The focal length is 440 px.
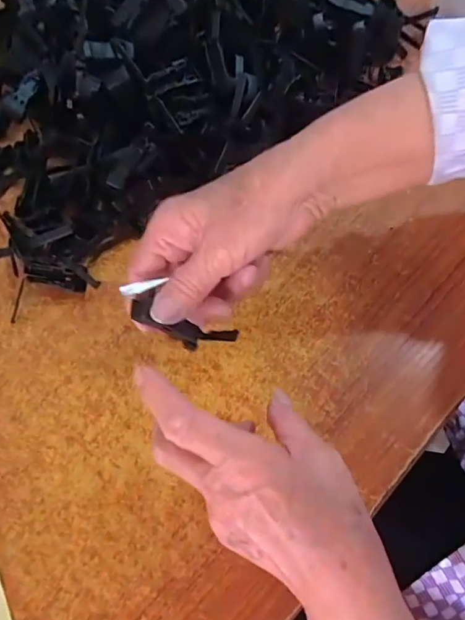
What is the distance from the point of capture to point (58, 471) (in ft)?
1.004

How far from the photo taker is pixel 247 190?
249 millimetres

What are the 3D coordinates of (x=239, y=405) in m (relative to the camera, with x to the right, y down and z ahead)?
(0.006, 0.072, 0.320)

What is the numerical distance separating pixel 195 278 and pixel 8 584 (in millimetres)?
231

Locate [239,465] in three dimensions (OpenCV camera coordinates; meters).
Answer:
(0.004, 0.076, 0.206)

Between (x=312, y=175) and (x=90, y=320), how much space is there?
0.210m

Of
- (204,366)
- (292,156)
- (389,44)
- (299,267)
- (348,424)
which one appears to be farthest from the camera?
(389,44)

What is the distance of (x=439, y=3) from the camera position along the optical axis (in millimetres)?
488

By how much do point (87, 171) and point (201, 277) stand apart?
0.185 metres

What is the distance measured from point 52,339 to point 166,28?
0.849 feet

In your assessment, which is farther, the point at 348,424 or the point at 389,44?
the point at 389,44

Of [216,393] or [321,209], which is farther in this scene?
[216,393]

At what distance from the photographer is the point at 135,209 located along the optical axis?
1.280 ft

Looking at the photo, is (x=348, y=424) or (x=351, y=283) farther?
(x=351, y=283)

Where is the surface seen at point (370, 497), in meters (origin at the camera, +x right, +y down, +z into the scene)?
(0.093, 0.127, 0.280)

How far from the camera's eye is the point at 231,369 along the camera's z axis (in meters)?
0.335

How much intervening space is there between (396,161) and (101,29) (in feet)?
0.841

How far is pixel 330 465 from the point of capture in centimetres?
21.7

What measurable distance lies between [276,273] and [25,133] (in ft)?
0.893

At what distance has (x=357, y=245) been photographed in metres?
0.377

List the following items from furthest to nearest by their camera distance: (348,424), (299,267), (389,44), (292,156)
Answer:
(389,44) > (299,267) > (348,424) > (292,156)

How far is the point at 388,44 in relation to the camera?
17.36 inches

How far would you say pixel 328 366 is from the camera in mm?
329
